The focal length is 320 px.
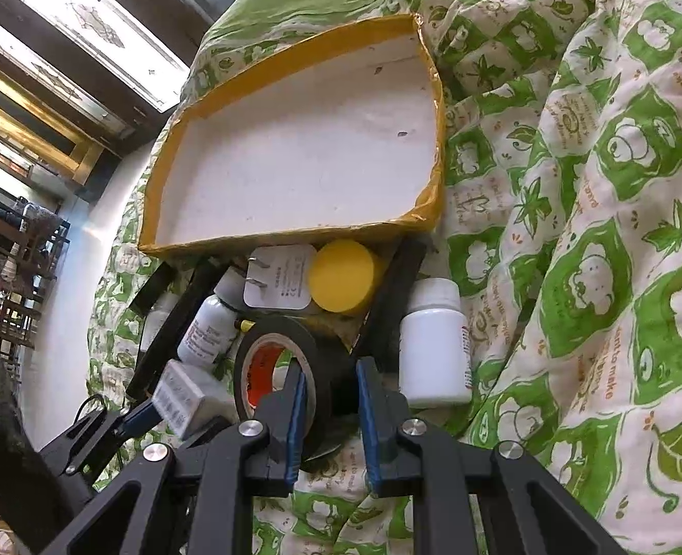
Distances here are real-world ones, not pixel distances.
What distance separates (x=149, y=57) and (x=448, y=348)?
73.34 inches

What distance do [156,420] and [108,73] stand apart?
208.9 centimetres

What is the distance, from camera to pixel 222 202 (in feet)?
0.913

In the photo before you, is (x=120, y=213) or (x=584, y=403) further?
(x=120, y=213)

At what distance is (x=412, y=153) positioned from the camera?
7.73 inches

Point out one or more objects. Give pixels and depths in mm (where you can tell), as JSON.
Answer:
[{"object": "black tape roll", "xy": [277, 349]}, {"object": "box", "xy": [184, 395], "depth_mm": 162}]

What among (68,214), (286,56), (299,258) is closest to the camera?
(299,258)

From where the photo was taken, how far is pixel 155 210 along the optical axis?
297 mm

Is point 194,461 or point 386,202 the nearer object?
point 194,461

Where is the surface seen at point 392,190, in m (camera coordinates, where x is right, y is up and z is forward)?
(0.034, 0.056, 0.196)

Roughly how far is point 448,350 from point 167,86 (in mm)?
1945

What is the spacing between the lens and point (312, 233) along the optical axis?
0.169 meters

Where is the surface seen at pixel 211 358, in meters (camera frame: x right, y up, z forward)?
(-0.092, -0.057, 0.206)

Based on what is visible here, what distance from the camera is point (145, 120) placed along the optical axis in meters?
1.649

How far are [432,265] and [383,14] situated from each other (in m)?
0.276

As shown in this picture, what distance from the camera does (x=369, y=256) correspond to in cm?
15.9

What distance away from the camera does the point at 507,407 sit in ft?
0.350

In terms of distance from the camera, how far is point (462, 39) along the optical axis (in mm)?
170
